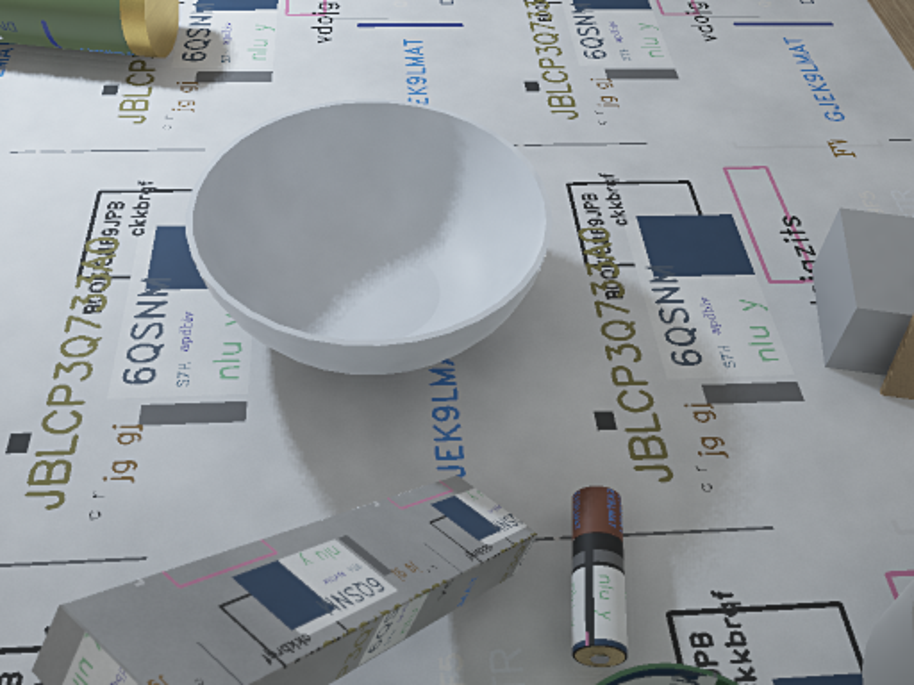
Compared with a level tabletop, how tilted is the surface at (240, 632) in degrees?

39

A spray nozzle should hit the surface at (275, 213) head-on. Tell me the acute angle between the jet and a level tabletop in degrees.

43

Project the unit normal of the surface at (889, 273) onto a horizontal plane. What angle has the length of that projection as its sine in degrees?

0

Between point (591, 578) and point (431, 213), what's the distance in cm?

22.6

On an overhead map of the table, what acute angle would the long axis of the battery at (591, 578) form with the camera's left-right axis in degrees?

86

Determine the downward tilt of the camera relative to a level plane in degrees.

50

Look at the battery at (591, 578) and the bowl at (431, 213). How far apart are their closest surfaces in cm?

7.8

